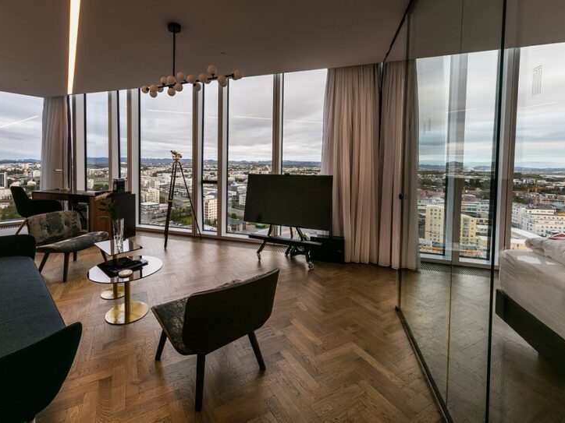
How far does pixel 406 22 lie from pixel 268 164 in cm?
282

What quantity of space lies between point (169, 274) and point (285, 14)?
2972mm

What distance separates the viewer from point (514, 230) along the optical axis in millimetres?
1202

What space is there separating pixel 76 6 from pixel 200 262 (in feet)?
10.0

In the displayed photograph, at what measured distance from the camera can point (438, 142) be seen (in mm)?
2142

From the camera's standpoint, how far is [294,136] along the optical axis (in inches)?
206

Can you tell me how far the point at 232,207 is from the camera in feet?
18.8

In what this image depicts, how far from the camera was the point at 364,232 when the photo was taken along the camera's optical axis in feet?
15.1

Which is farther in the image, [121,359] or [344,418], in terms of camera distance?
[121,359]

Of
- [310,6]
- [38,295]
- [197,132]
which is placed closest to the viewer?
[38,295]

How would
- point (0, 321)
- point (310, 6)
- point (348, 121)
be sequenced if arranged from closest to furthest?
point (0, 321) < point (310, 6) < point (348, 121)

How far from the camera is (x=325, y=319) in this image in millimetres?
2826

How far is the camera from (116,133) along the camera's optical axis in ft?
20.3

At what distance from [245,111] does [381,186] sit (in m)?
2.55

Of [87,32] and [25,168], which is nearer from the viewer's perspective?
[87,32]

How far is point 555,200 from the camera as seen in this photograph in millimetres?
997

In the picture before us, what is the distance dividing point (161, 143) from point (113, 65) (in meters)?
1.99

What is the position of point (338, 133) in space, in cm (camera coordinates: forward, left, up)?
(463, -74, 108)

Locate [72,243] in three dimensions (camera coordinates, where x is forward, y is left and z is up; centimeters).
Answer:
(346, 240, -36)

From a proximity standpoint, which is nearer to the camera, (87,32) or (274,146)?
(87,32)

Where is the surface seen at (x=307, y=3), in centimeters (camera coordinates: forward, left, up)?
(284, -20, 178)

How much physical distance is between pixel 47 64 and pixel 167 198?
2.70 meters

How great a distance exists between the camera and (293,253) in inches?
183
